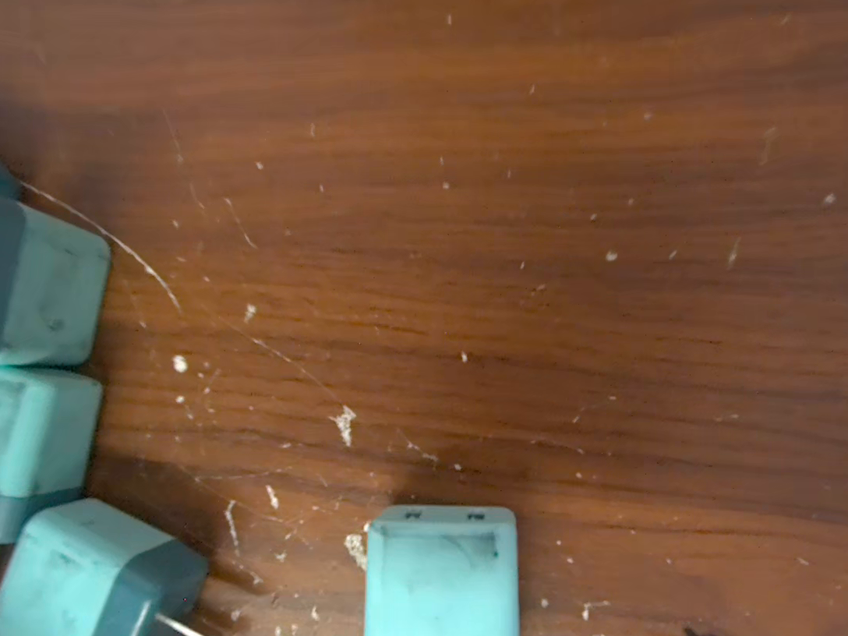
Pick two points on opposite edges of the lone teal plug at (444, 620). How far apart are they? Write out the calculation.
True size ≈ 3.9 cm
Opposite edges: (364, 620), (520, 620)
Apparent size = 520 - 364 = 156 px
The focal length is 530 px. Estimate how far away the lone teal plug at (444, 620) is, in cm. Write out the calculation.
Depth = focal length · true size / apparent size = 530 · 3.9 / 156 = 13.2 cm
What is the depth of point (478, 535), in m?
0.133
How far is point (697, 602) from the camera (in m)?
0.152
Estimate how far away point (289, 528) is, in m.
0.166
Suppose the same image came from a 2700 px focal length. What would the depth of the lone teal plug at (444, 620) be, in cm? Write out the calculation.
Depth = focal length · true size / apparent size = 2700 · 3.9 / 156 = 67.5 cm
